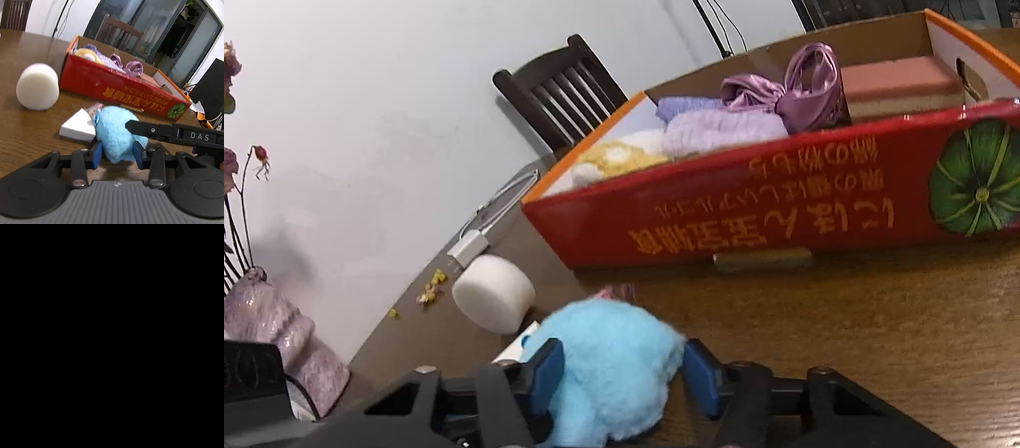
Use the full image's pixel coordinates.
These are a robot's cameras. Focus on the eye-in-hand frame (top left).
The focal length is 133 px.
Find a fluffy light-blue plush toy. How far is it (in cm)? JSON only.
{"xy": [117, 133], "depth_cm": 15.4}
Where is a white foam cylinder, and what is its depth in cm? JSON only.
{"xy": [37, 86], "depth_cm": 13.8}
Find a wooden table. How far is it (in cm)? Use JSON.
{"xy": [12, 128], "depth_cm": 12.2}
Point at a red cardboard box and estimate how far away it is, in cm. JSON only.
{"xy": [119, 89], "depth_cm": 24.5}
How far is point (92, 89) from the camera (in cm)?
23.5
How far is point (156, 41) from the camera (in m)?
1.939
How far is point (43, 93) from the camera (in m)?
0.148
